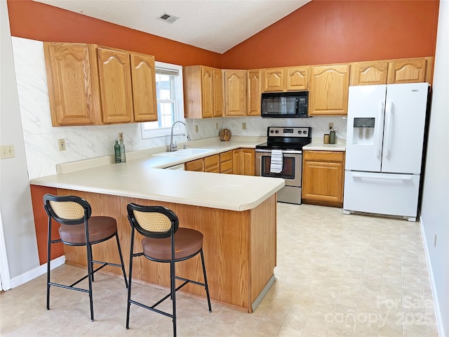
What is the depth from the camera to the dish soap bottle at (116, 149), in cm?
352.7
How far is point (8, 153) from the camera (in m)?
2.59
